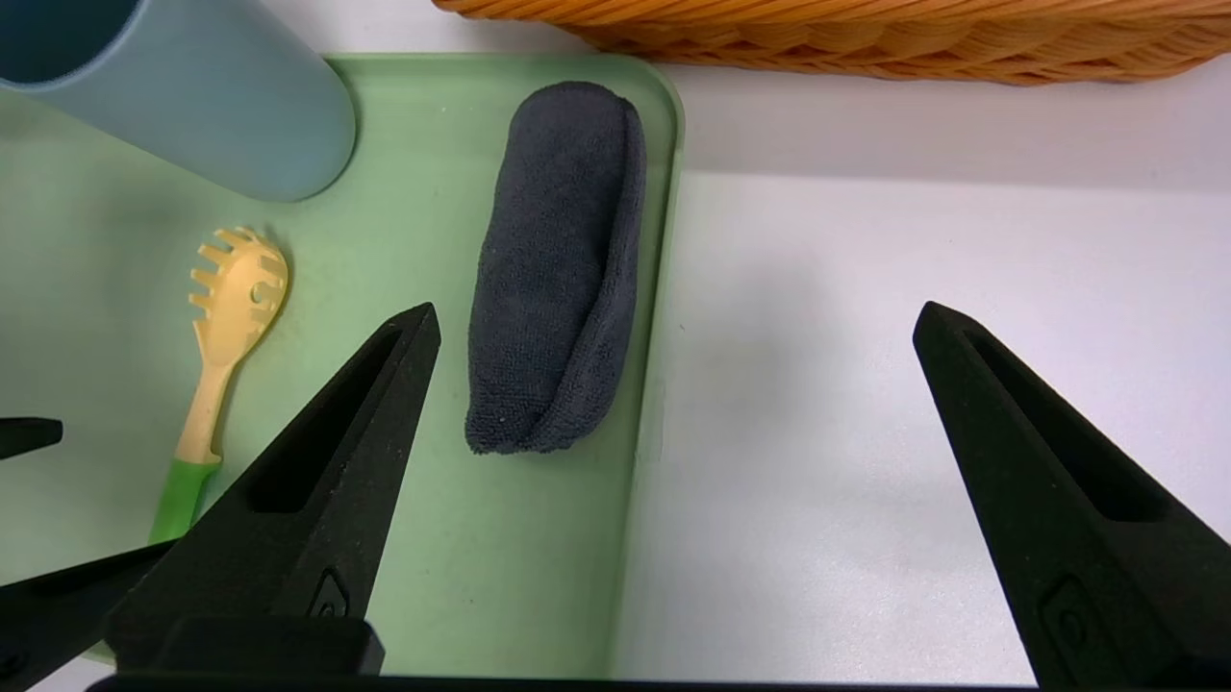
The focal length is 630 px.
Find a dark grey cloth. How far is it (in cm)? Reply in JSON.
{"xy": [558, 260], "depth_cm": 19.9}
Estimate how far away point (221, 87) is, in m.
0.204
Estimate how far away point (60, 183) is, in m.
0.312
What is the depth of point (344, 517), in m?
0.083
